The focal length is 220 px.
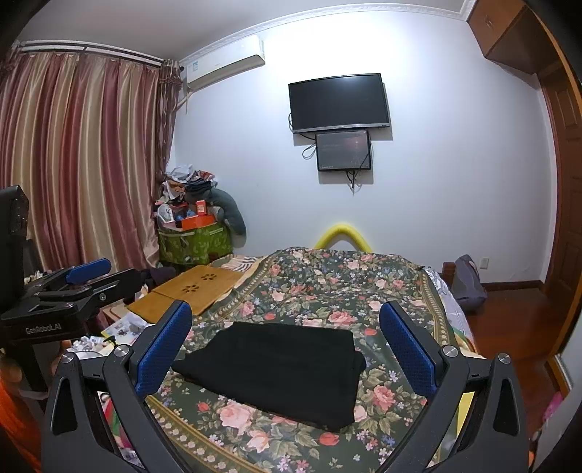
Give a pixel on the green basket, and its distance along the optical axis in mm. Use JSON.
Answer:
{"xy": [196, 240], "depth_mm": 1669}

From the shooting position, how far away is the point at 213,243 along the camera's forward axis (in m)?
1.80

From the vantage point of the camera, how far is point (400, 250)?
5.169 feet

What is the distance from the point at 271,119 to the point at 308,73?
1.670ft

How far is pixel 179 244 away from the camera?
1739 millimetres

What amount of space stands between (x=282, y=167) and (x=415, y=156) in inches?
41.03

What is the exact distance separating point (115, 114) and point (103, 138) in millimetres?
256

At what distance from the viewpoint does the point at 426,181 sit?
1.37 metres

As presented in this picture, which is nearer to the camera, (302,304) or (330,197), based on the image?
(302,304)

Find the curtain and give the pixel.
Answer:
(80,156)

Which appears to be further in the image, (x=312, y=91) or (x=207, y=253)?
(x=207, y=253)

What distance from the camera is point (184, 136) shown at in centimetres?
200.8

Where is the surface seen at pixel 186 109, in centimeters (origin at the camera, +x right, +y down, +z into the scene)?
(-104.2, -140.7, 192.8)

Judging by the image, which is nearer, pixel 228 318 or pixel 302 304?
pixel 302 304

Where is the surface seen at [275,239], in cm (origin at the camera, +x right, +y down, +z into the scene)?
(-8.0, -1.9, 192.9)

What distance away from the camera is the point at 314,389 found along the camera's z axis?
288 millimetres

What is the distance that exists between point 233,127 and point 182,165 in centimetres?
64.8

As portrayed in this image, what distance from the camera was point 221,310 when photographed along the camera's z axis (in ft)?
2.28

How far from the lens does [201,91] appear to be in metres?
1.82
